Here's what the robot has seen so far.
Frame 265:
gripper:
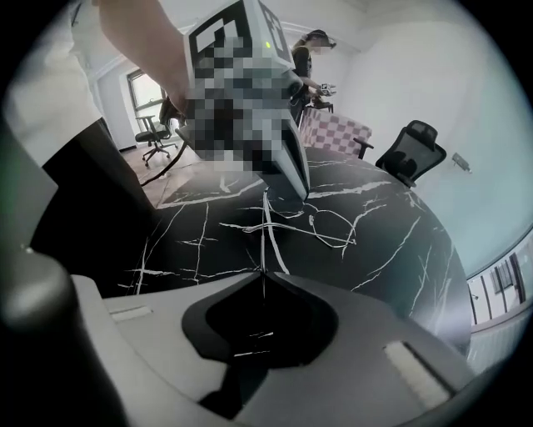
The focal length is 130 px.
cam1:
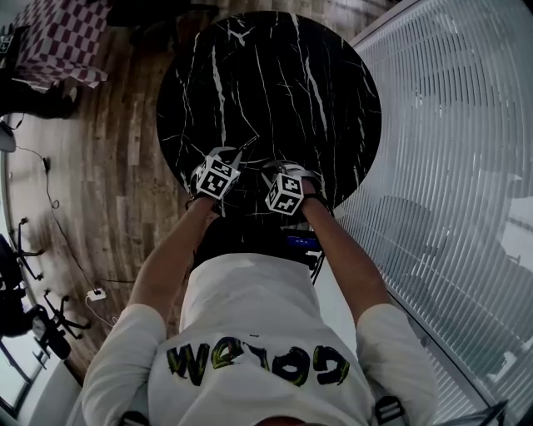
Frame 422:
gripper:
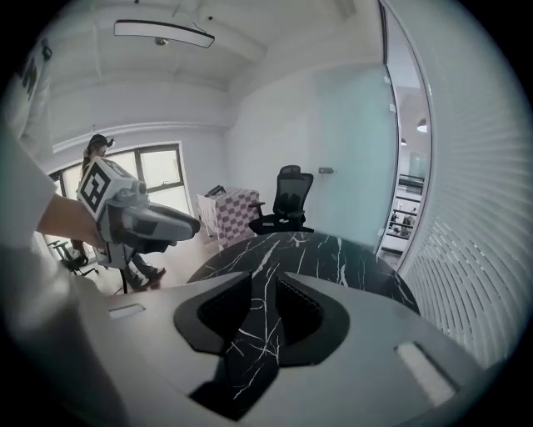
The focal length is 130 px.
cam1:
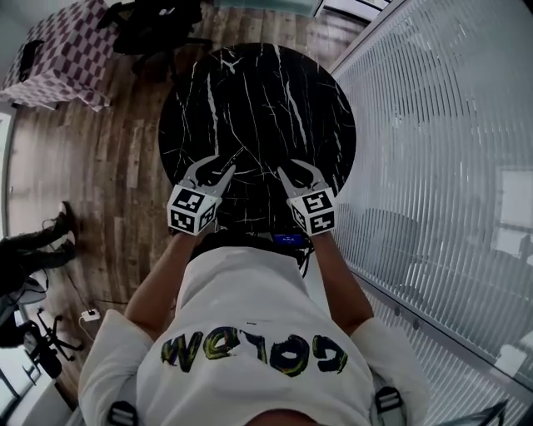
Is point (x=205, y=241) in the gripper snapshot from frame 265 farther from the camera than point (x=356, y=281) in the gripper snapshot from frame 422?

Nope.

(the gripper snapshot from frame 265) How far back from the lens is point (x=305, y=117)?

About 118.8 cm.

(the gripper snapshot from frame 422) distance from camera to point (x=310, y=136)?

About 154.0 cm.

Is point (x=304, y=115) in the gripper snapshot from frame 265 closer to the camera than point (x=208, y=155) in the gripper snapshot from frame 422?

Yep.

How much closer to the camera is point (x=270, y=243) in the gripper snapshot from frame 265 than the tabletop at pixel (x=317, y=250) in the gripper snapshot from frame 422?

38.7 cm.

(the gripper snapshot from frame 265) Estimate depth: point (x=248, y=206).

About 19.7 cm.

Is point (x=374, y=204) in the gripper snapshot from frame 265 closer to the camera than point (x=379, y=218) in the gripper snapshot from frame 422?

Yep.

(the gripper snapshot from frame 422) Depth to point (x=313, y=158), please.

About 161.7 cm.

